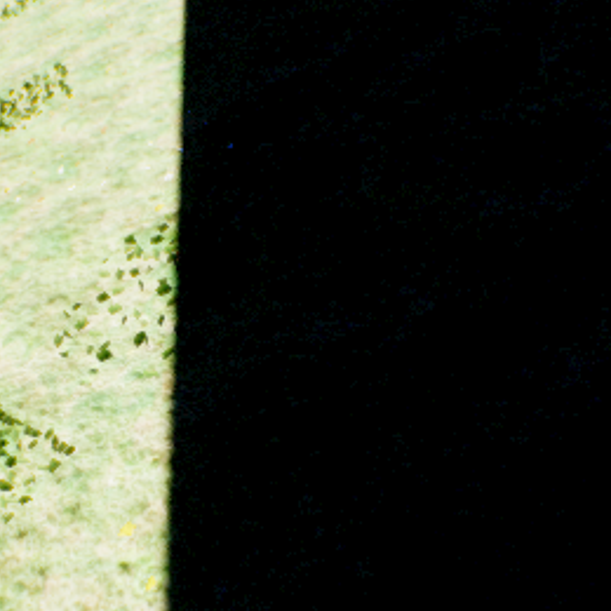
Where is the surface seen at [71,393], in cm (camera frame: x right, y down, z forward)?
(-181, 68, 546)

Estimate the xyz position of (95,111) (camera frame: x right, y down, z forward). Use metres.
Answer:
(-2.68, -2.38, 9.27)

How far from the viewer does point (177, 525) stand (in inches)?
169

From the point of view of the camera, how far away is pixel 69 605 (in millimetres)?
4071

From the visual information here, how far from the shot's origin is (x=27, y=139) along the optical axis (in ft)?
30.9

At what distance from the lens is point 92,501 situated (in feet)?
15.1

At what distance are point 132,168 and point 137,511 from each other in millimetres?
4393

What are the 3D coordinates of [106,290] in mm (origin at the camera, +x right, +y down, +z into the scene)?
(-1756, -122, 6329)

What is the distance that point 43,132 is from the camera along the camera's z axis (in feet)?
30.8

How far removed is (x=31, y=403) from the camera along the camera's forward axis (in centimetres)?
553

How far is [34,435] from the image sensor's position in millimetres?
5211

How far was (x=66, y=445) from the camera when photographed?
16.6 ft

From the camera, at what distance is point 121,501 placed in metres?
4.54
